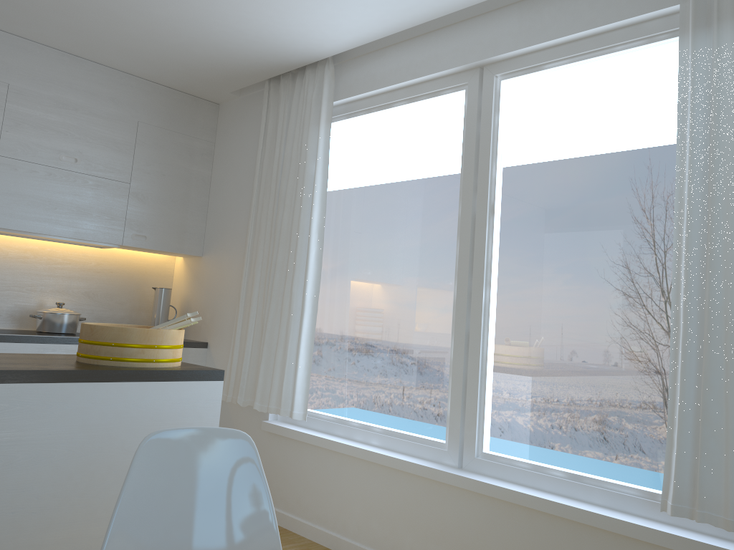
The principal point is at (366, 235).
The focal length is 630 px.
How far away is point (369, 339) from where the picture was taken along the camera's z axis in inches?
135

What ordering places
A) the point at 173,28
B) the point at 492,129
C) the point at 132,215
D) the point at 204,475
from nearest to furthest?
the point at 204,475 → the point at 492,129 → the point at 173,28 → the point at 132,215

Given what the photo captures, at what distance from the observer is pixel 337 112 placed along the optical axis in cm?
387

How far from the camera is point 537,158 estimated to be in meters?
2.87

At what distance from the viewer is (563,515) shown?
240 centimetres

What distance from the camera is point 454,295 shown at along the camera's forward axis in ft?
10.0

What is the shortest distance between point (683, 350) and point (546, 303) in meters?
0.66

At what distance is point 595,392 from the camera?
253 centimetres

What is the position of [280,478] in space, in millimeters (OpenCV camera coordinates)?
(-495, 1398, 3635)

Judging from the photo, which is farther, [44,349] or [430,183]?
[44,349]

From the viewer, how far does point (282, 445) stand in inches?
144

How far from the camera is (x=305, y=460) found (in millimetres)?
3510

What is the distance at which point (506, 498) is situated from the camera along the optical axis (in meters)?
2.57

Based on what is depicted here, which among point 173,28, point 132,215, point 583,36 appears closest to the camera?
point 583,36

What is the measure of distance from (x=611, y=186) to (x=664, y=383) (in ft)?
2.62

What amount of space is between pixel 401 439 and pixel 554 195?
1403 mm

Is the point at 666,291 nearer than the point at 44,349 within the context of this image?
Yes

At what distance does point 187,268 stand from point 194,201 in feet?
1.72

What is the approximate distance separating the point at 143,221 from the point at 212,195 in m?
0.55

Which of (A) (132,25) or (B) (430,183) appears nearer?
(B) (430,183)

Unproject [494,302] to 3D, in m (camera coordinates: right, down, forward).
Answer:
(0.59, 0.31, 2.92)

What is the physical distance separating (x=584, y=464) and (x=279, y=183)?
2.36 meters

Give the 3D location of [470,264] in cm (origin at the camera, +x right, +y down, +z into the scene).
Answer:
(49, 14, 302)
